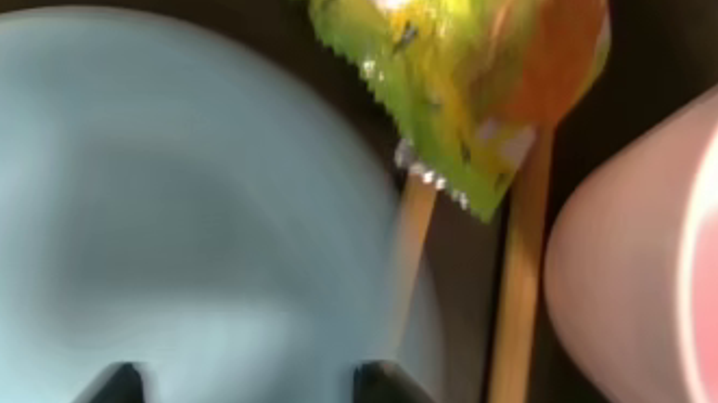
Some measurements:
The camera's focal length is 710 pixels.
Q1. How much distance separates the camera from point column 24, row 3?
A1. Approximately 16.7 cm

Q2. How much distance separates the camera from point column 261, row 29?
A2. Approximately 16.9 cm

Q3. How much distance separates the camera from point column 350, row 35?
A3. Approximately 14.9 cm

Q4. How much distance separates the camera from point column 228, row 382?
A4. Approximately 16.2 cm

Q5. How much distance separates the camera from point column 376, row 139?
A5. Approximately 16.9 cm

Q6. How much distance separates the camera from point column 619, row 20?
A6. Approximately 17.4 cm

